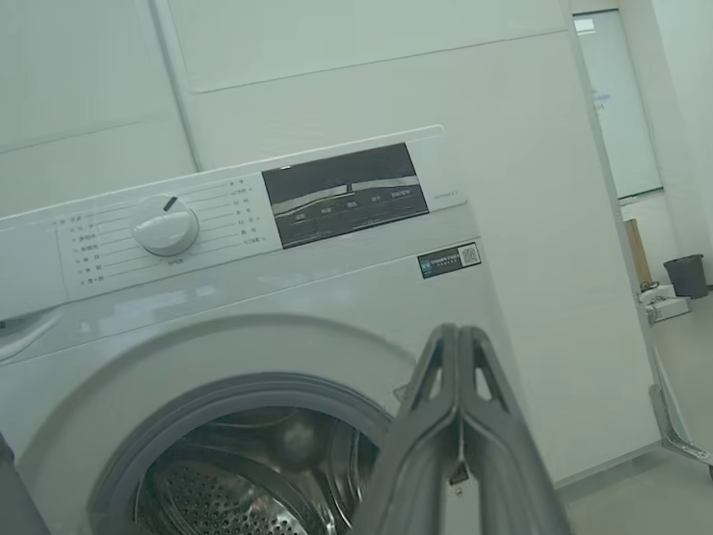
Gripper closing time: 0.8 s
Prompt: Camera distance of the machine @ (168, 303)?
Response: about 18.7 in

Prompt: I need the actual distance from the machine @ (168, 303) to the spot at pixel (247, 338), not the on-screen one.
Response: about 3.1 in

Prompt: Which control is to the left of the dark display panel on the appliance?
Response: A round white knob

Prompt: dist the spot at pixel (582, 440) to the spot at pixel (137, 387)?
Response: about 42.6 in

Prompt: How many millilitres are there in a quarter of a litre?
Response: 250 millilitres

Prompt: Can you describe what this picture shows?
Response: A grey gripper is held in front of a white front-loading washing machine with its metal drum visible, beside pale wall panels.

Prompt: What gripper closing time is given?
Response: 0.8 s

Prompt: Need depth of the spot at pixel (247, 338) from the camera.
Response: about 19.2 in

